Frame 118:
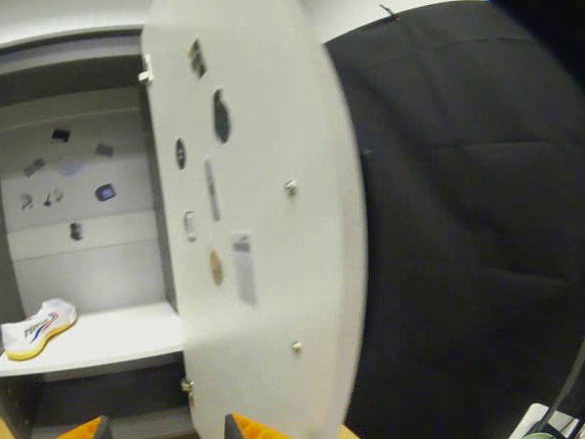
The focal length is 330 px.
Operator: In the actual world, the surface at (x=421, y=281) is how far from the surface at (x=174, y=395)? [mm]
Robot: Roughly 722 mm.
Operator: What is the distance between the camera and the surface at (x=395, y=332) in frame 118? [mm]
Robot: Approximately 916 mm.
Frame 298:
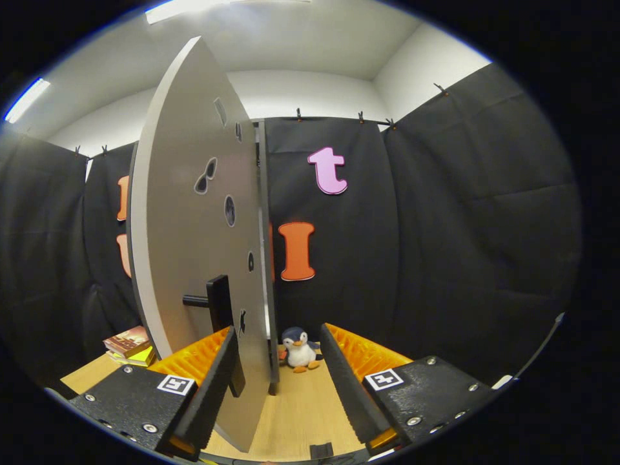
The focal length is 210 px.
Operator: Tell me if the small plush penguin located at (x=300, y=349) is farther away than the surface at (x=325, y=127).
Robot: no
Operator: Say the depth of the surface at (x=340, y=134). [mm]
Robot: Close to 853 mm.
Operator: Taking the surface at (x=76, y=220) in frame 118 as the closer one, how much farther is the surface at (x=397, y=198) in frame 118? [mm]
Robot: By about 333 mm.
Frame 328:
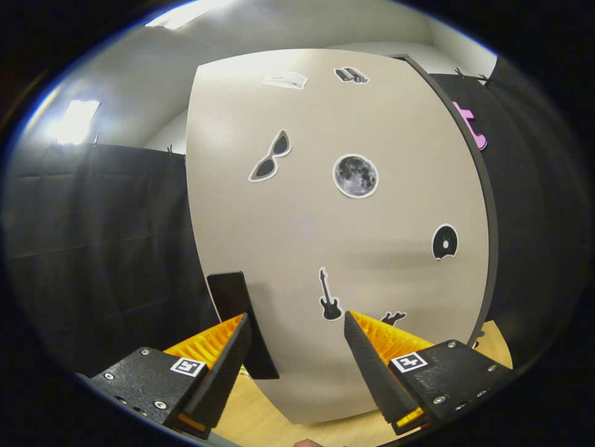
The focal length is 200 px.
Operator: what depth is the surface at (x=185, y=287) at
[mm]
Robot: 1003 mm.
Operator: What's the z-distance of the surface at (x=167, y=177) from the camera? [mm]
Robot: Its depth is about 1102 mm.
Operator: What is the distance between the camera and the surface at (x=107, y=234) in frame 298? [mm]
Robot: Maybe 710 mm.
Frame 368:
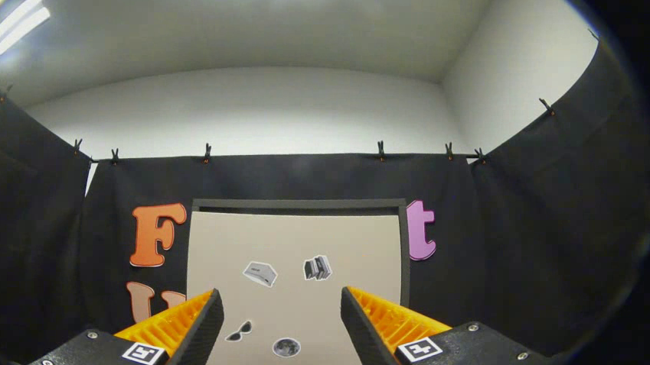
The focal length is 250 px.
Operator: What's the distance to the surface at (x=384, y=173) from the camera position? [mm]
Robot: Its depth is about 1067 mm.
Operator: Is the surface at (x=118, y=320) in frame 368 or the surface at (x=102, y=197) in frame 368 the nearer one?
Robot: The closer one is the surface at (x=118, y=320) in frame 368.
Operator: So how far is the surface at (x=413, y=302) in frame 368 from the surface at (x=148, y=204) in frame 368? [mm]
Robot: Roughly 1230 mm in a straight line.
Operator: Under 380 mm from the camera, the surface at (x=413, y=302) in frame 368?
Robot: no
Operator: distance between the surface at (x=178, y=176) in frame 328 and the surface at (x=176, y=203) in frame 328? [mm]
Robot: roughly 244 mm
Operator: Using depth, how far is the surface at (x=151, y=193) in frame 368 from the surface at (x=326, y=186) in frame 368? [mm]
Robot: They're about 808 mm apart.
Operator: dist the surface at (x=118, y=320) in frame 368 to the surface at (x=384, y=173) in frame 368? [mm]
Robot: That's roughly 1469 mm.
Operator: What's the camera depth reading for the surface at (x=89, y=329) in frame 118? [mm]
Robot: Estimated at 470 mm.
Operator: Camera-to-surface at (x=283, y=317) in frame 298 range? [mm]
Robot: Approximately 798 mm.
